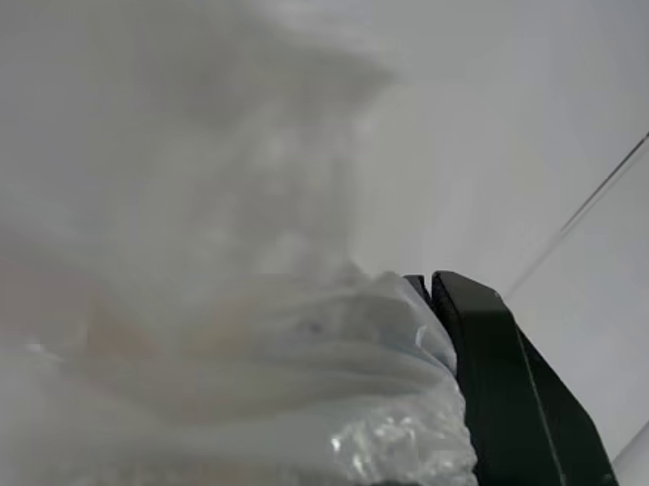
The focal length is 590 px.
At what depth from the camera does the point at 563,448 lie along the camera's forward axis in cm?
5.9

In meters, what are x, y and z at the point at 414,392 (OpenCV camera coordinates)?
(0.010, 0.017, 0.065)

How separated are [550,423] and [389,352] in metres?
0.019

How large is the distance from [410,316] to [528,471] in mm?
23

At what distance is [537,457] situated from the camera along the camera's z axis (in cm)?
5.8

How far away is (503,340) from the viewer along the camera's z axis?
0.072 m

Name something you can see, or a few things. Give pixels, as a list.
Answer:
- film [268, 411]

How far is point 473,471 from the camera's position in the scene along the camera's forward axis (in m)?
0.059

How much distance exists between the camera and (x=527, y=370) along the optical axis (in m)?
0.068

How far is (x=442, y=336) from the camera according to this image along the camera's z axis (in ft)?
0.237

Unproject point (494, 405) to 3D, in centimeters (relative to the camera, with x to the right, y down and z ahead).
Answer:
(1.9, 1.8, 6.4)

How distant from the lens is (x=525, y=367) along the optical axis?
68 millimetres

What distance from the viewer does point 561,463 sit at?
5.8cm
